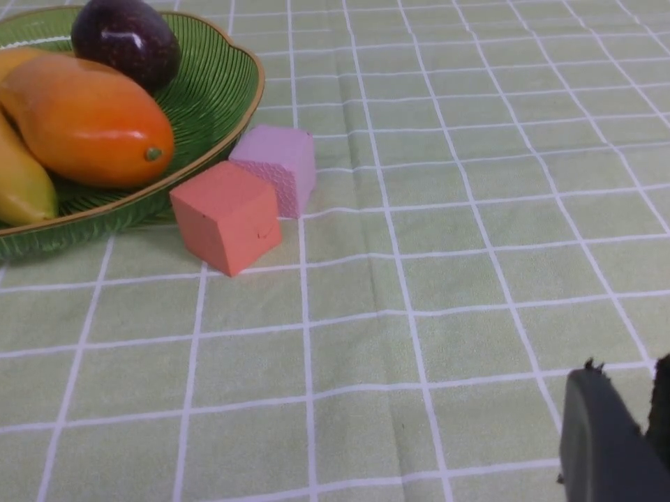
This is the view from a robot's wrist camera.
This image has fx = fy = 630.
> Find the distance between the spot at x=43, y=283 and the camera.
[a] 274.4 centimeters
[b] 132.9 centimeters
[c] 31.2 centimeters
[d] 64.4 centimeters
[c] 31.2 centimeters
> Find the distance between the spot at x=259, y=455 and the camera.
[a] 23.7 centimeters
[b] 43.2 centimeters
[a] 23.7 centimeters
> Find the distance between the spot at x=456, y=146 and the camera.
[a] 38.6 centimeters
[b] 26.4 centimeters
[a] 38.6 centimeters
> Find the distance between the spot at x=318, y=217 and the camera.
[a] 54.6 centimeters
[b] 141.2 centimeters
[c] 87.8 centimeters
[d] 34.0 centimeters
[d] 34.0 centimeters
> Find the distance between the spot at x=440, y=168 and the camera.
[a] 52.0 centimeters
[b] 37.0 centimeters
[b] 37.0 centimeters
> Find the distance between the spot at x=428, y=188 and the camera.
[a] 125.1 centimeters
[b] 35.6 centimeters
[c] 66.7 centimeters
[b] 35.6 centimeters
